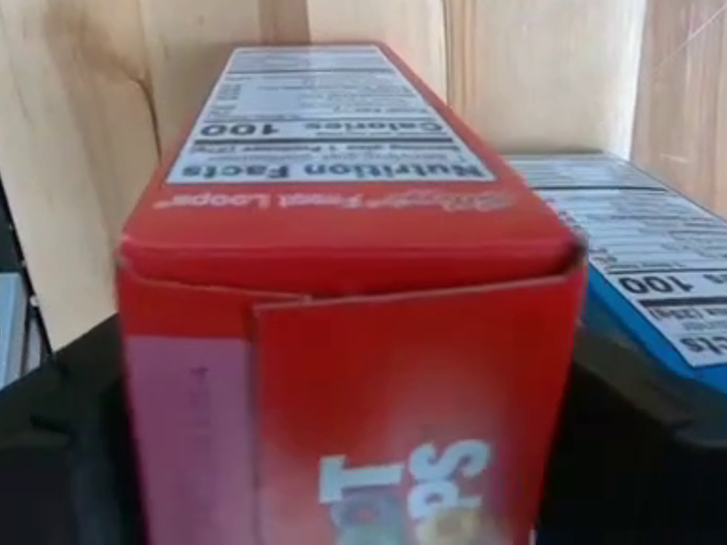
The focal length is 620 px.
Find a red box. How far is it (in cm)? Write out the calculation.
Pixel: (353, 273)
Opposite edges: (120, 295), (582, 295)
Span in the image = 582 - 120 = 462 px
Actual span ~ 4.1 cm
Depth = focal length * actual span / span in the image = 620 * 4.1 / 462 = 5.5 cm
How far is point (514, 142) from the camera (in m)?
0.176
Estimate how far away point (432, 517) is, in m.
0.065
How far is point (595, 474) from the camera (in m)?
0.070
